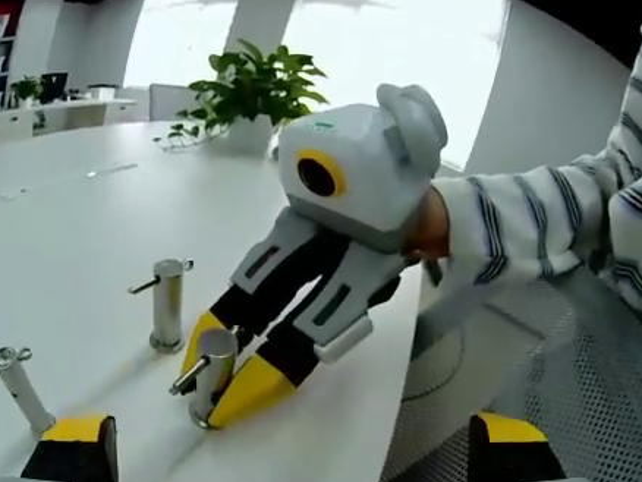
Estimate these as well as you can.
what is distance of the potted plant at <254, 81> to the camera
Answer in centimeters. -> 81.7 cm or so.
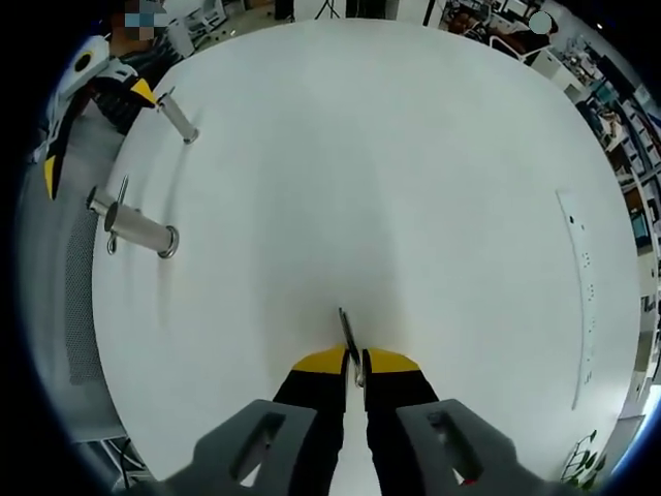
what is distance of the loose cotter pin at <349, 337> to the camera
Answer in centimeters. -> 12.2 cm or so.
